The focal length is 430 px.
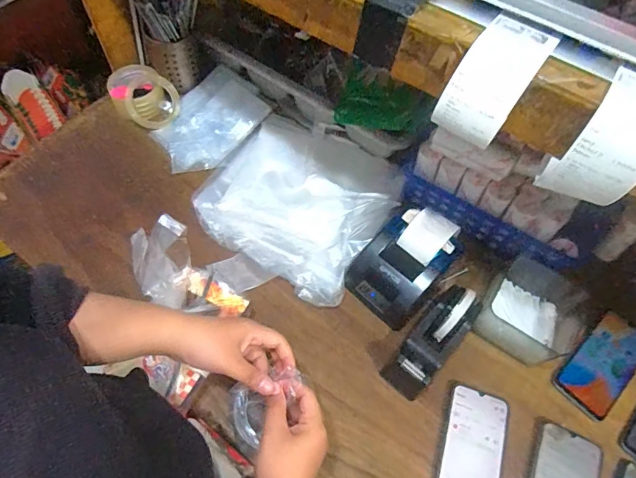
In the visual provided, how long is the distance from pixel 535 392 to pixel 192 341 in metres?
0.487

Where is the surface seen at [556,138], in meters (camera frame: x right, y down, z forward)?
(0.207, -0.088, 0.379)

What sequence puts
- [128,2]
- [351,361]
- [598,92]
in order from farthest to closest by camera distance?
[128,2]
[351,361]
[598,92]

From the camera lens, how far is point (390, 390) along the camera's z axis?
61.8 centimetres

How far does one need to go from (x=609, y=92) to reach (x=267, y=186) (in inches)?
19.83

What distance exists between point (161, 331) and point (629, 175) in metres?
0.432

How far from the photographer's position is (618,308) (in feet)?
2.255

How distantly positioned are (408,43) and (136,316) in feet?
1.207

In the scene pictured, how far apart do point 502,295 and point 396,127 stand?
12.77 inches

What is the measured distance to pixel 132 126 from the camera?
78.6cm

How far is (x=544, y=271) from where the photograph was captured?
0.691m

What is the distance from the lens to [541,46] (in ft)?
1.194

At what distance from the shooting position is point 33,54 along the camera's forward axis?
1294 millimetres

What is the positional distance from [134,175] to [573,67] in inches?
26.19

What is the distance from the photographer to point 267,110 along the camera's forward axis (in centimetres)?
82.7

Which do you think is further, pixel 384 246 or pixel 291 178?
pixel 291 178

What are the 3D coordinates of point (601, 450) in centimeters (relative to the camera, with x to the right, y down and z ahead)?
(37.5, 28.0, 59.1)

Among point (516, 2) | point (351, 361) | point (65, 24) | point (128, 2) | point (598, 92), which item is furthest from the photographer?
point (65, 24)

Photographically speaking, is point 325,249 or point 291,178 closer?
point 325,249

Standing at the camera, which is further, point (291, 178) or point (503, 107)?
point (291, 178)

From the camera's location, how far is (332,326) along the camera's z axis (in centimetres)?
65.2

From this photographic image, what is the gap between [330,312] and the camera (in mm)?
657

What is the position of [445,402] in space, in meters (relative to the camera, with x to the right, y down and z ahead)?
(0.176, 0.228, 0.611)
